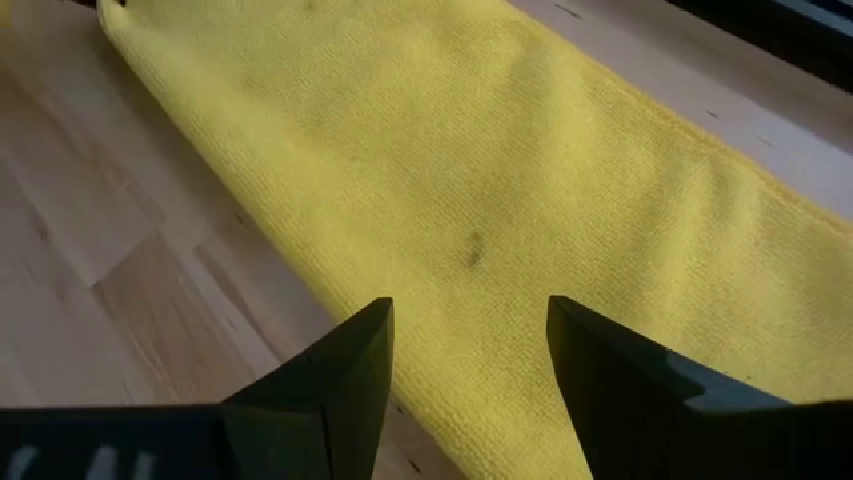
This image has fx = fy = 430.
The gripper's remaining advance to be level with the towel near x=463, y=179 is 3.3 in.
